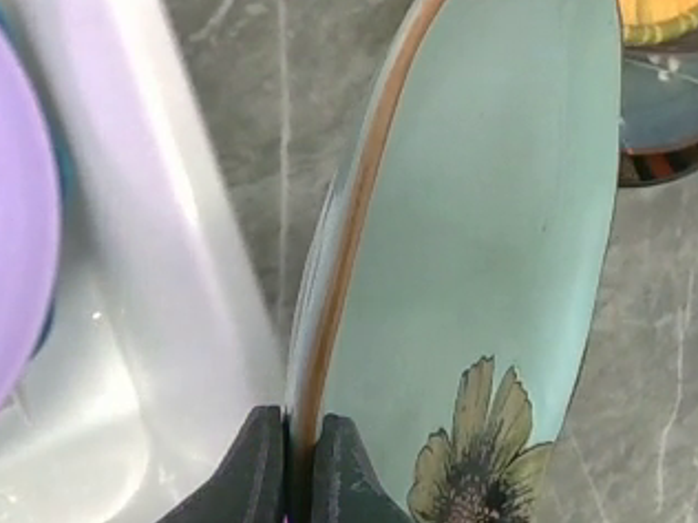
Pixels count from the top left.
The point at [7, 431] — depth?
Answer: Looks like 12.8 in.
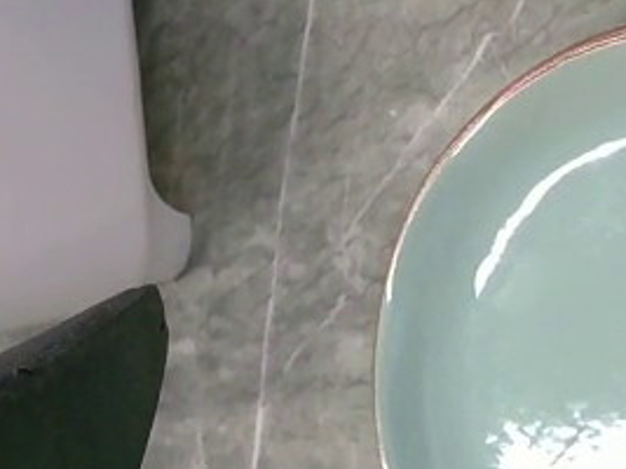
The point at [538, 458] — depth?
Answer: Looks like 10.0 in.
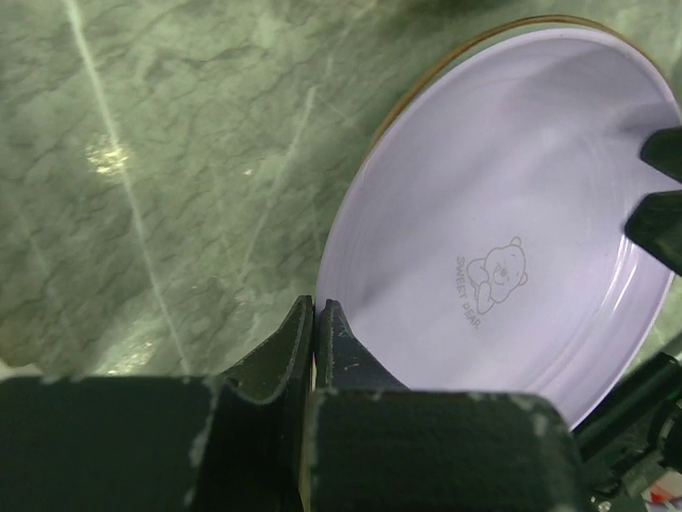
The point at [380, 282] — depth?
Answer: Looks like 6.6 in.
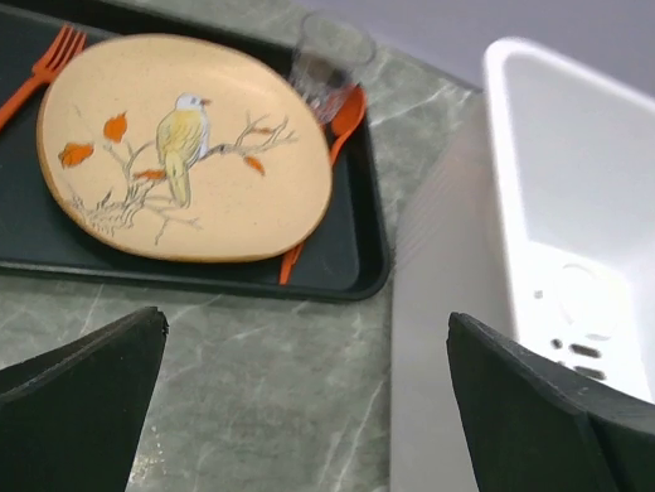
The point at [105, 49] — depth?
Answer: Looks like 14.4 in.
